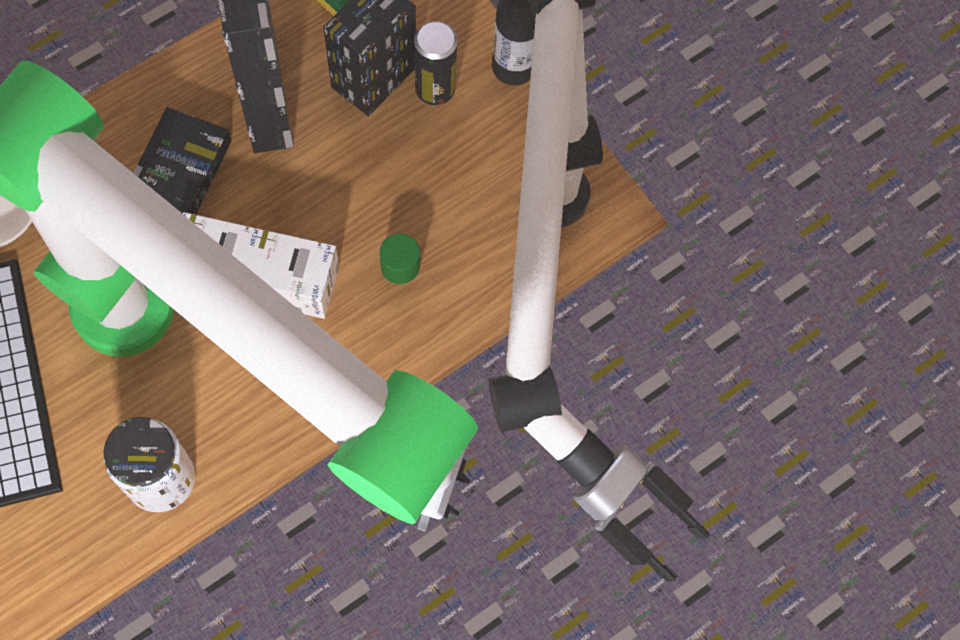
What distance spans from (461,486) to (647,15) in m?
1.039

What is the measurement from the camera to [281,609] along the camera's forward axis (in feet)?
8.513

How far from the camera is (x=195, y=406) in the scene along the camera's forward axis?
1.802 m

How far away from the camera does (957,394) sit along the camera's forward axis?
9.068 feet

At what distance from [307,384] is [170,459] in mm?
402

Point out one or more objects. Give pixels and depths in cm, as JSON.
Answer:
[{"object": "box", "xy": [370, 50], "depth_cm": 178.6}]

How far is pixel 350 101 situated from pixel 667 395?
1050mm

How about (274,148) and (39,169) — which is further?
(274,148)

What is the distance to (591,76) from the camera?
9.671ft

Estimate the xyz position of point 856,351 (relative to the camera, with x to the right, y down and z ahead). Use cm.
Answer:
(70.7, 5.9, 278.4)

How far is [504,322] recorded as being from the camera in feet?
6.069

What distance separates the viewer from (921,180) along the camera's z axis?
9.518ft

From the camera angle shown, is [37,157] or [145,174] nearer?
[37,157]

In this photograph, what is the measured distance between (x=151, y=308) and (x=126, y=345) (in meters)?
0.054

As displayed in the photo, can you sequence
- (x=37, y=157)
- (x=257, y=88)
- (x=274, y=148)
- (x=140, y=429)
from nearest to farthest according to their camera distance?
(x=37, y=157)
(x=140, y=429)
(x=257, y=88)
(x=274, y=148)

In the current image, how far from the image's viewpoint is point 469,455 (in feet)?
8.839

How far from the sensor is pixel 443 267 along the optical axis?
6.136ft

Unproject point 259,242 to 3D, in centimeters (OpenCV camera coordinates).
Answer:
(-26.7, -9.4, 179.5)
